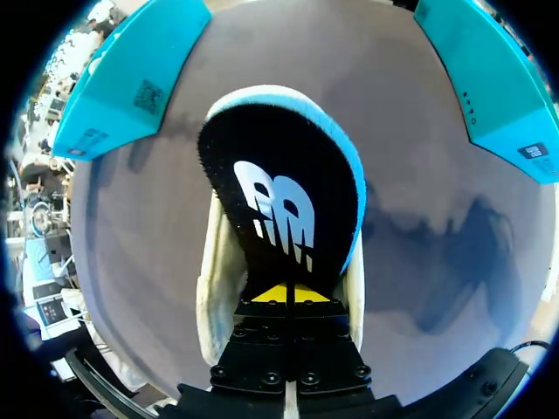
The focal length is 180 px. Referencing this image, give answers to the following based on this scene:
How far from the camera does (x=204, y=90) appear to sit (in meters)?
0.18

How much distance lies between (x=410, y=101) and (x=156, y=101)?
314 millimetres

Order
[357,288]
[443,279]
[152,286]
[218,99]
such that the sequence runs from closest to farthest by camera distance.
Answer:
1. [357,288]
2. [443,279]
3. [218,99]
4. [152,286]

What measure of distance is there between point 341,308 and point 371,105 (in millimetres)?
184

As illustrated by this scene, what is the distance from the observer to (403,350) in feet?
0.49

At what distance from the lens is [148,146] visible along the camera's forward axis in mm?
190

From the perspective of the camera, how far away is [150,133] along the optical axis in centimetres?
18.3

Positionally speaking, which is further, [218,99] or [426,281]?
[218,99]

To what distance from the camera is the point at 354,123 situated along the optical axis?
6.11 inches

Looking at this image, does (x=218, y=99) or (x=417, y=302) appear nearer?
(x=417, y=302)

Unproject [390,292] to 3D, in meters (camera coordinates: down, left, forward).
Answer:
(0.078, -0.099, 0.153)

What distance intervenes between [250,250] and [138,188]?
22.5 cm

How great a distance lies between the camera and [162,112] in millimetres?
178

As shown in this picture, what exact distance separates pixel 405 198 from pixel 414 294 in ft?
0.34

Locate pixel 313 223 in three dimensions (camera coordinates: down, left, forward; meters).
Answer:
(0.003, -0.008, 0.066)

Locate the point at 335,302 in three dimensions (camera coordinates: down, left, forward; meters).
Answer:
(0.042, -0.021, 0.078)

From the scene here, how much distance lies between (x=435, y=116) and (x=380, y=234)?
157 millimetres

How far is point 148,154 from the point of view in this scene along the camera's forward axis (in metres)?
0.19

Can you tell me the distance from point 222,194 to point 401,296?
0.19m

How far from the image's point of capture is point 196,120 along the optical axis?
0.582 ft

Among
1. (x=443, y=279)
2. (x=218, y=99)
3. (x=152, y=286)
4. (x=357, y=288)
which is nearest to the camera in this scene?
(x=357, y=288)

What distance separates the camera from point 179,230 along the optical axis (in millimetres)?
182

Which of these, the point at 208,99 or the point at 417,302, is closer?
the point at 417,302
